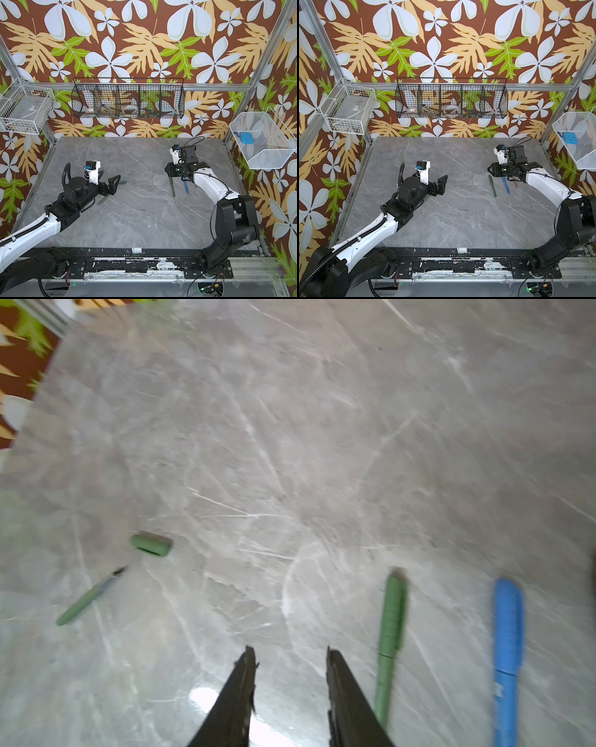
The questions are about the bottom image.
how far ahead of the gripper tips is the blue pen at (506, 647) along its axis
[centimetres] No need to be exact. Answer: 5 centimetres
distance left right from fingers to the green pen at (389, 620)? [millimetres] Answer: Right by 84 millimetres
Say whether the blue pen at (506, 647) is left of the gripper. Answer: No
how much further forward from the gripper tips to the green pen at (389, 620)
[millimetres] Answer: 83 millimetres
